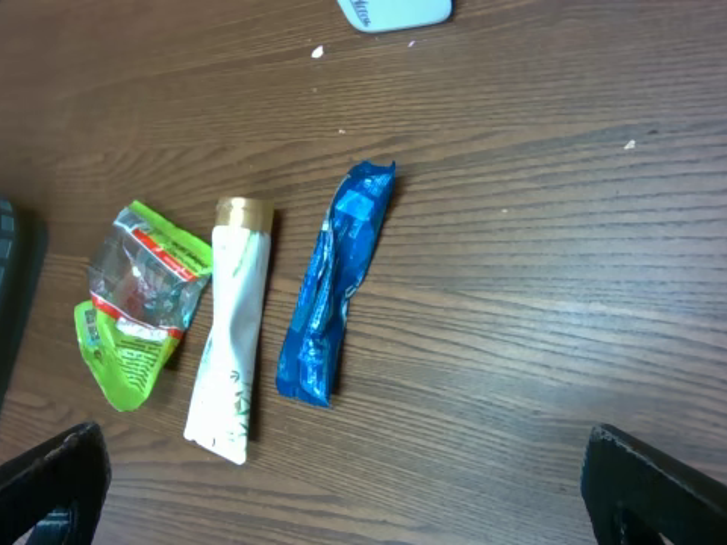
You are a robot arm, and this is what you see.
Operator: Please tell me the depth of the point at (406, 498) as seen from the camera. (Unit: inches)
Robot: 13.7 in
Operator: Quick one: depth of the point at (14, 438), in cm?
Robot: 54.3 cm
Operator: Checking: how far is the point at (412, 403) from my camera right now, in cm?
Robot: 35.6 cm
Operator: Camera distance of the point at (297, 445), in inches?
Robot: 15.3 in
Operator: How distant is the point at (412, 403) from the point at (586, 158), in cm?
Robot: 20.7 cm
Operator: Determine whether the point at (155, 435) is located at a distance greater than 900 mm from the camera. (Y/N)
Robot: N
